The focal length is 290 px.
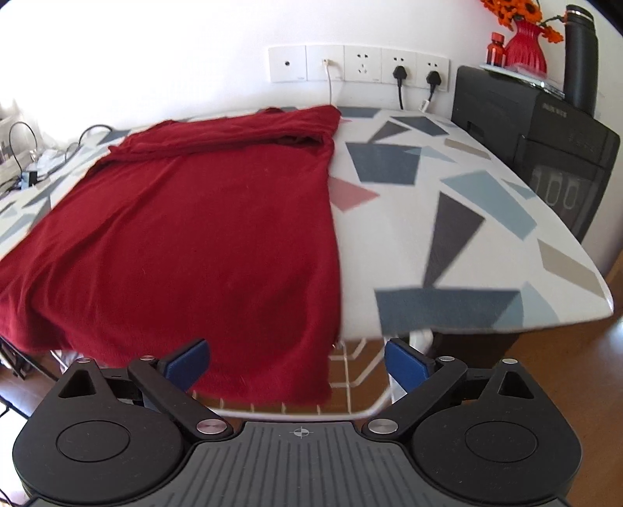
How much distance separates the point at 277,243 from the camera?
21.1cm

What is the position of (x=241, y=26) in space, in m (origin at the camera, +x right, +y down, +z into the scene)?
(-0.120, -0.536, 0.471)

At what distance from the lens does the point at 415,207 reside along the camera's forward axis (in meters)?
0.247

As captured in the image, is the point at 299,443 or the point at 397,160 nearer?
the point at 299,443

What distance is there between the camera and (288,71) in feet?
1.781

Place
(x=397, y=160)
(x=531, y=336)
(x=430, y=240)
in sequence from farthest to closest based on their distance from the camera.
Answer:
(x=397, y=160)
(x=430, y=240)
(x=531, y=336)

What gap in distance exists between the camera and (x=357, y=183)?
284 mm

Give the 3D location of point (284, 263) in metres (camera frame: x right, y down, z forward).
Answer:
(-0.006, 0.000, 0.193)

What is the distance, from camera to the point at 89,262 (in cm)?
20.9

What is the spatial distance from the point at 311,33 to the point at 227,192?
1.607ft

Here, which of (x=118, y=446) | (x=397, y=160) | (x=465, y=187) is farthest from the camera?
(x=397, y=160)

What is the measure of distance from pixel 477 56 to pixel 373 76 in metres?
0.283

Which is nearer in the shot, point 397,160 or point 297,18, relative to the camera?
point 397,160

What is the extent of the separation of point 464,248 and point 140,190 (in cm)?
35.3

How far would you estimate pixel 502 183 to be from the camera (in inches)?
11.39

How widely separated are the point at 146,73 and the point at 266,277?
0.708 metres

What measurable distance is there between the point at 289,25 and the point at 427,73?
0.332 m

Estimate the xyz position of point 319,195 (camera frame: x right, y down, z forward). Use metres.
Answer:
(0.024, -0.062, 0.258)

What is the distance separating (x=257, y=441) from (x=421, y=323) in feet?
0.442

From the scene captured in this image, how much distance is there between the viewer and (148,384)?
0.068 m

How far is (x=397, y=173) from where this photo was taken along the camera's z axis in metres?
0.302

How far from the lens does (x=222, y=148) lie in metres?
0.374

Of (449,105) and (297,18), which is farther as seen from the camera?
(449,105)
